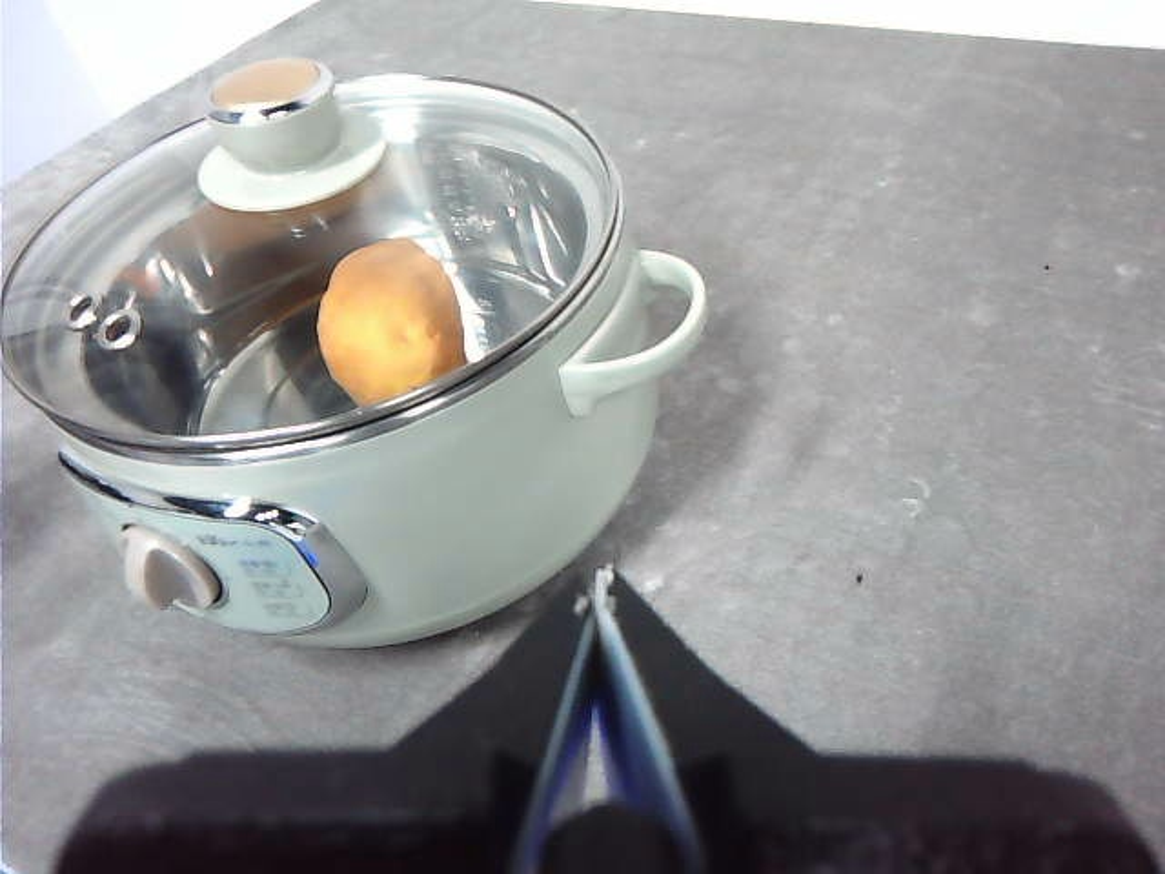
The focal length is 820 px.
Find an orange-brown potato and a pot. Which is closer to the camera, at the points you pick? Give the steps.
Orange-brown potato: pixel (390, 323), depth ≈ 34.4 cm
Pot: pixel (457, 490), depth ≈ 28.0 cm
Depths: 28.0 < 34.4
Answer: pot
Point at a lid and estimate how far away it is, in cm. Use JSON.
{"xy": [273, 255], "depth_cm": 40.3}
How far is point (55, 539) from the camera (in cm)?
42.3
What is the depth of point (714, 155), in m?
0.592
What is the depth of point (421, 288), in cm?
35.6
